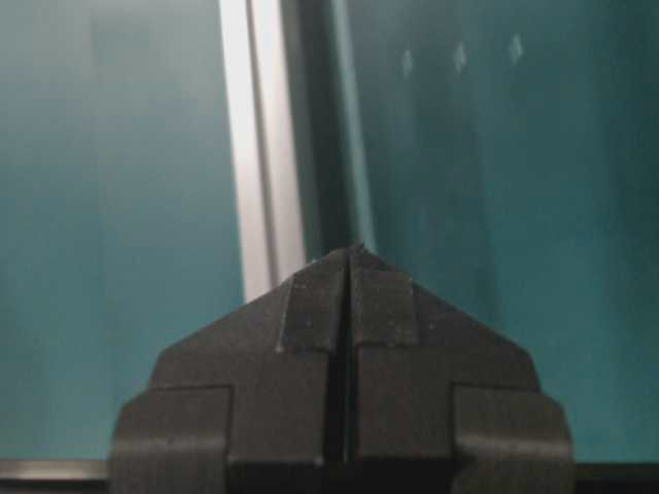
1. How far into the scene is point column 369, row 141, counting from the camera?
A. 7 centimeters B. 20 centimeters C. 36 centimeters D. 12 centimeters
C.
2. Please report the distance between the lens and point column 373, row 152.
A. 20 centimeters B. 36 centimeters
B.
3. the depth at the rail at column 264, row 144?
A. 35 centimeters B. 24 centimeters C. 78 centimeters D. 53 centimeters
A.
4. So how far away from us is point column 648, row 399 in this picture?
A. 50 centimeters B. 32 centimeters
B.
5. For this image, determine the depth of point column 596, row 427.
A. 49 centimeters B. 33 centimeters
B.
